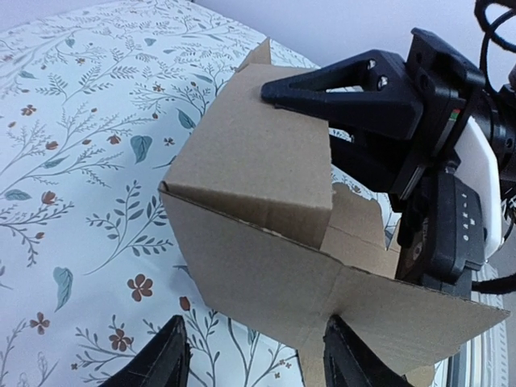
Operator: Which way, up or down in its own camera frame, should the end effector shift to point directly at the box seen at (284, 250)?
Robot: Up.
Operator: Which way, up or down in its own camera frame, should the end effector shift to point directly at the floral cloth seen at (108, 85)?
Robot: Up.
Operator: Left/right offset of the box seen at (284, 250) with respect to the end effector in cm?
Robot: Right by 0.8 cm.
Operator: The floral cloth seen at (108, 85), left of the hand or right of it?
Robot: Left.
